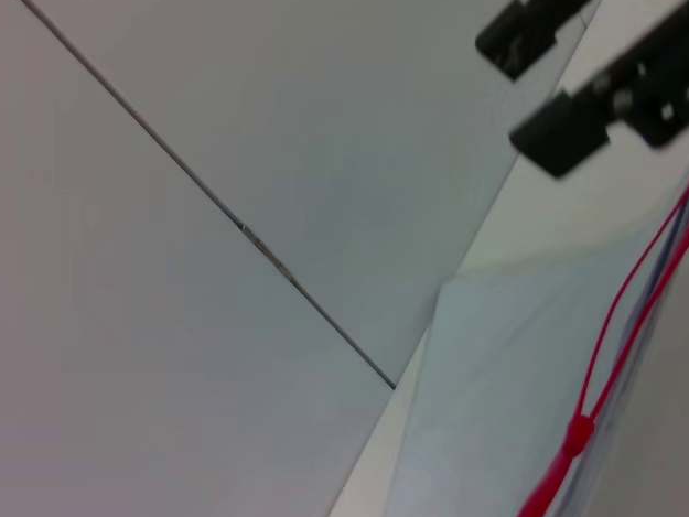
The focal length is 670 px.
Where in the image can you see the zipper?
[624,314]

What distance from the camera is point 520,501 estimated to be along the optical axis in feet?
1.172

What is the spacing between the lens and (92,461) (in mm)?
325

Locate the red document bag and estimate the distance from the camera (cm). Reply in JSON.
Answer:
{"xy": [508, 380], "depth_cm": 41.7}

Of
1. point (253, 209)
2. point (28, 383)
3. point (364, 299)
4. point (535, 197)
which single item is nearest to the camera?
point (28, 383)

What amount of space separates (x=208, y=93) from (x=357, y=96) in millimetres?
110

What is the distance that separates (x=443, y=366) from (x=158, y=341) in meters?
0.200

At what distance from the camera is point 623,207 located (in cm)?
46.0

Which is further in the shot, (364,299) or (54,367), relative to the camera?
(364,299)

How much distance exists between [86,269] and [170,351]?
0.062 metres

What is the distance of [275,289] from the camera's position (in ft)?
1.294

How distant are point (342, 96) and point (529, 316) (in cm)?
18.7

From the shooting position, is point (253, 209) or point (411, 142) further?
point (411, 142)

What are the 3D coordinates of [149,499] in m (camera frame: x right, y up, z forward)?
(-0.100, -0.124, 0.346)

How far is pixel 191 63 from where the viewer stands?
0.349 meters

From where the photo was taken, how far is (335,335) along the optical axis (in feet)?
1.413

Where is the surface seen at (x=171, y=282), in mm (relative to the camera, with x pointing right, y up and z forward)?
(-90, -13, 349)

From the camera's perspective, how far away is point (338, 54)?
417mm

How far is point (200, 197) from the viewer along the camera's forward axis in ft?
1.171
